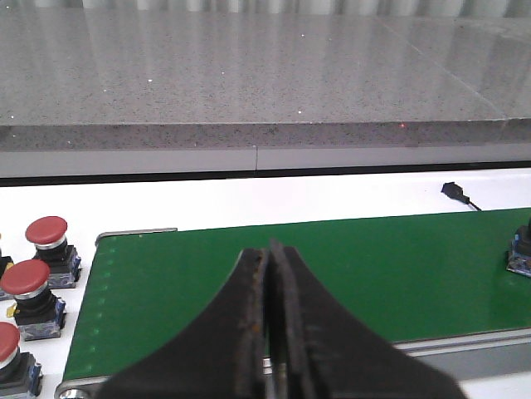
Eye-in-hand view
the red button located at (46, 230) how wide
About 3.7 centimetres across.
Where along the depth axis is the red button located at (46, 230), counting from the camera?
The red button located at (46, 230) sits about 40.2 centimetres away.
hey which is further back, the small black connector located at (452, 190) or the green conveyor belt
Farther: the small black connector
